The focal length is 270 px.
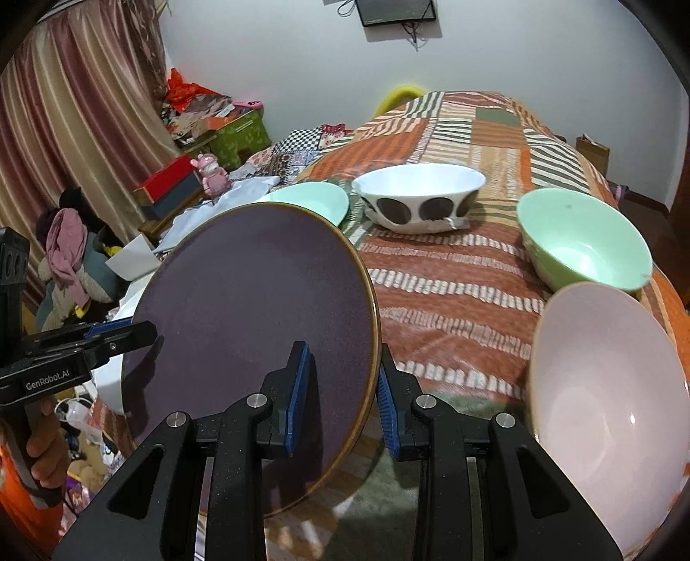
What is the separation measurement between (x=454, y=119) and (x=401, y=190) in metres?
0.342

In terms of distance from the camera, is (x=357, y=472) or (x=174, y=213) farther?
(x=174, y=213)

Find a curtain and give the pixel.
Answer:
(78,108)

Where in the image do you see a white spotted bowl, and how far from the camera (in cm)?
[418,199], 20.9 cm

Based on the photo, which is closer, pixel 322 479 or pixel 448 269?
pixel 322 479

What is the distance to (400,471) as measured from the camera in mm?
115

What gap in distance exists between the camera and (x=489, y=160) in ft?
1.162

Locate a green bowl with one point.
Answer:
(587, 242)

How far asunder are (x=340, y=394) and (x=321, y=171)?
0.421 meters

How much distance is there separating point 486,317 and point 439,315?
1.35 inches

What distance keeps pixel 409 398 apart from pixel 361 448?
0.249 ft

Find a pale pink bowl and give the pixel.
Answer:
(613, 414)

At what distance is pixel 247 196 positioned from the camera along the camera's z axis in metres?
0.807

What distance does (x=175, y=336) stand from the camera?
0.157m

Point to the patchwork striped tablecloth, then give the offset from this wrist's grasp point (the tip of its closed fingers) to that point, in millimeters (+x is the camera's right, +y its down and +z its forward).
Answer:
(453,294), offset (85, -31, 57)

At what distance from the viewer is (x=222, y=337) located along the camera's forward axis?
0.478 feet

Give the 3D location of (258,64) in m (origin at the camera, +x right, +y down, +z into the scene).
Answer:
(-0.520, -1.471, 1.249)

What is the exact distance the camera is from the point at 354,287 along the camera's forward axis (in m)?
0.120

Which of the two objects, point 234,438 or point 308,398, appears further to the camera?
point 308,398

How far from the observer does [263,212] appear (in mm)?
161

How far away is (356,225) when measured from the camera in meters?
0.298

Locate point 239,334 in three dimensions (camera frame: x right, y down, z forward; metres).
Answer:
(-0.055, 0.027, 0.142)
